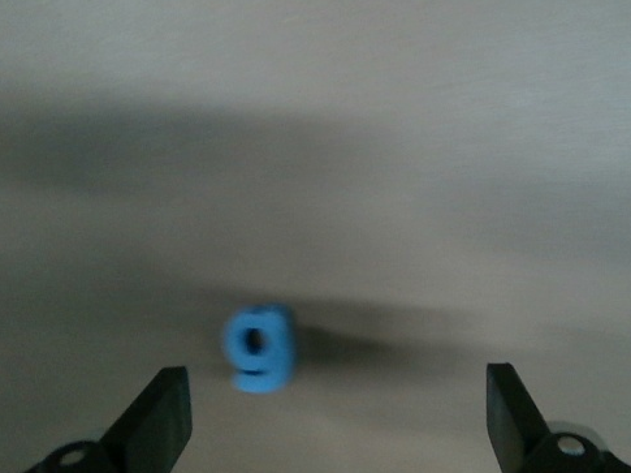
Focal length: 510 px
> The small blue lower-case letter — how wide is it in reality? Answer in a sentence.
A gripper closing on the small blue lower-case letter needs an opening of about 27 mm.
